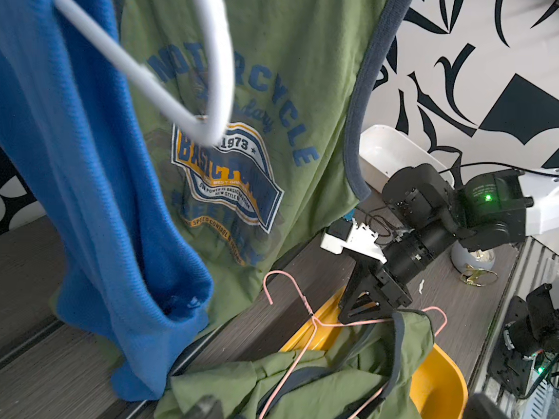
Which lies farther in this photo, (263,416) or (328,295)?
(328,295)

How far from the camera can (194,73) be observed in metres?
0.370

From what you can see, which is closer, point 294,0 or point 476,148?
point 294,0

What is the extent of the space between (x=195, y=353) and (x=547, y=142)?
785 mm

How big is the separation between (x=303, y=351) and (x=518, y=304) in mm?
488

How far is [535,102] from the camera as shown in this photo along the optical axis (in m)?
0.615

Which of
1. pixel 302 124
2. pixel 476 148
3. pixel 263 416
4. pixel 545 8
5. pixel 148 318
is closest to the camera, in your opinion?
pixel 148 318

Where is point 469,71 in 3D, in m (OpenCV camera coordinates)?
(0.424, -0.289, 0.682)

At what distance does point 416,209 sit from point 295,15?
0.773 ft

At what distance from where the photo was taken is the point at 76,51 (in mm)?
105

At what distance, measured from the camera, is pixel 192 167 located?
44.6 centimetres

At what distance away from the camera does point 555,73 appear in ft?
1.878

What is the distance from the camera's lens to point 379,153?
2.743 feet

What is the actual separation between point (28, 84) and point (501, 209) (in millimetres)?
397

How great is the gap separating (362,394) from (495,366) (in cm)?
29.7

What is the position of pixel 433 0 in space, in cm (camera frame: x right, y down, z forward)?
(33.2, -41.6, 67.3)

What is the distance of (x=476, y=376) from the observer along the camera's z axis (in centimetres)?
51.5

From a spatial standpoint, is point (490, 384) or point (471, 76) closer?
point (490, 384)

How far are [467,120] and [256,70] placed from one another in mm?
622

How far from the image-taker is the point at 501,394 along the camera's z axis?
49.7 centimetres

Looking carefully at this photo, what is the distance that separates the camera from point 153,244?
0.182 metres

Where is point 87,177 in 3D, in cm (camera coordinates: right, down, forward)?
(-6.0, -0.9, 12.0)

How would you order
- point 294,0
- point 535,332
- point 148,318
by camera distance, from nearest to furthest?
point 148,318 → point 294,0 → point 535,332
